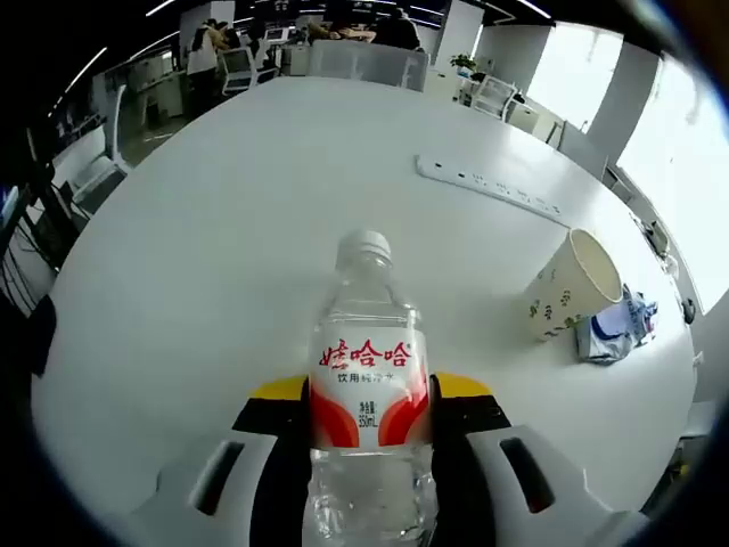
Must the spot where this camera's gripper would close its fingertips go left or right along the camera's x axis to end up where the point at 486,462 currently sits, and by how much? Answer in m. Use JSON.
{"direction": "right", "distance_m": 0.034}

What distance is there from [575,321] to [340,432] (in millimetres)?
169

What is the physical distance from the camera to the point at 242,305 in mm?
143

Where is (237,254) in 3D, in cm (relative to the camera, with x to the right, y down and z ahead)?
(-10.3, -1.2, 16.6)

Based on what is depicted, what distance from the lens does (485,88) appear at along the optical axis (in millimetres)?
2046

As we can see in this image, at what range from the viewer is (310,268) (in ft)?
0.557

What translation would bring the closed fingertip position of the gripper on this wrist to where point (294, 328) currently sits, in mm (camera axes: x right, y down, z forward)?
(-45, -14, 17)

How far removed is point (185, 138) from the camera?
27.9 cm

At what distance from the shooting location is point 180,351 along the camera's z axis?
0.114m

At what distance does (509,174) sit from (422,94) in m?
0.498

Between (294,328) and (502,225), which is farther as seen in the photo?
(502,225)

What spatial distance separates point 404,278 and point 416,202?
9.7cm

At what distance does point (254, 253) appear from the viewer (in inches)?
6.65

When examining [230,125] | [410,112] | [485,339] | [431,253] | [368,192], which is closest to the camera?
[485,339]

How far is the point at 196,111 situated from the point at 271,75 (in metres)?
1.184

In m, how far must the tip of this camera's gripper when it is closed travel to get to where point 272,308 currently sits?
0.071

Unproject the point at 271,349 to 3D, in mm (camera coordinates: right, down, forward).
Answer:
(-60, 47, 131)

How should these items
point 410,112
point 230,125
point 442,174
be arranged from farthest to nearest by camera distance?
point 410,112 → point 230,125 → point 442,174

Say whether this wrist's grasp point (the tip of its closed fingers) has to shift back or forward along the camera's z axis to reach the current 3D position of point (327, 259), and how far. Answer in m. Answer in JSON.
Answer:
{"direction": "forward", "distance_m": 0.052}

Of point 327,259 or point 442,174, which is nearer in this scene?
point 327,259

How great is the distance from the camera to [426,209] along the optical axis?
0.759 ft

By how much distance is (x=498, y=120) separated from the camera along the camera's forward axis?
64.0 centimetres

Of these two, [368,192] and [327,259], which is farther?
[368,192]

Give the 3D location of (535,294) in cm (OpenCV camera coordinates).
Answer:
(12.7, 1.8, 15.4)

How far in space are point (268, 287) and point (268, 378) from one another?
63 mm

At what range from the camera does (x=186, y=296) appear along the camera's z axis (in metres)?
0.137

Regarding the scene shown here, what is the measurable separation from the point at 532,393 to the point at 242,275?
0.770ft
